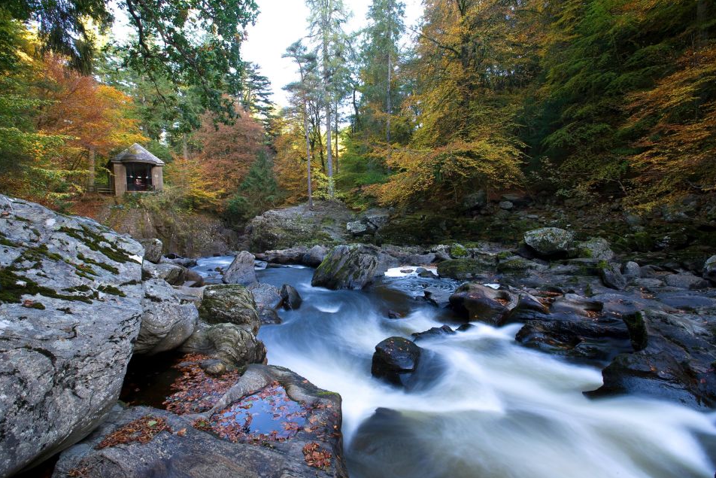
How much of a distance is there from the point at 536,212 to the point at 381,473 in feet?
43.7

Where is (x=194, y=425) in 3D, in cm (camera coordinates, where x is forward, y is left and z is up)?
(248, 133, -151)

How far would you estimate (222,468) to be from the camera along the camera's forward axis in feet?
6.90

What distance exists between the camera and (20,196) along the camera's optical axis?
8.88 m

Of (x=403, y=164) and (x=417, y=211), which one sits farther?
(x=417, y=211)

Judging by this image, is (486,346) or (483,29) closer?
(486,346)

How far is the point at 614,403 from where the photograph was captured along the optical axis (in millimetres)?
3744

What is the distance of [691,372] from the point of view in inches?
145

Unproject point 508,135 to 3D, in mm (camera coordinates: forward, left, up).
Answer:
(14519, -7197, 4965)

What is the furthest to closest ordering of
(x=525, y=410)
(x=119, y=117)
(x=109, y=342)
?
(x=119, y=117) → (x=525, y=410) → (x=109, y=342)

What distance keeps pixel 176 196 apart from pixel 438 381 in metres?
18.4

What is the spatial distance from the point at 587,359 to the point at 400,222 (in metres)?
12.4

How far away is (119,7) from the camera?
597 centimetres

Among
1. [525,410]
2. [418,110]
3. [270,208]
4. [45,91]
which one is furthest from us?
[270,208]

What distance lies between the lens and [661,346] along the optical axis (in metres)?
3.91

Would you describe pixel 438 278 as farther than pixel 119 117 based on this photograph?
No

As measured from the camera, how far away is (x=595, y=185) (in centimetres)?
1220

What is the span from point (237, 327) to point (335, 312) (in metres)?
3.47

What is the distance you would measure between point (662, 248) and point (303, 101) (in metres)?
19.5

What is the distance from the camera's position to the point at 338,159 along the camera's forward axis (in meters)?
26.3

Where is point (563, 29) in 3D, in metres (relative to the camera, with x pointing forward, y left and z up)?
(12.53, -8.48, 8.62)

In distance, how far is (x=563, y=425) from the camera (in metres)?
3.61

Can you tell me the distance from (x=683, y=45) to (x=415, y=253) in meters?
11.0
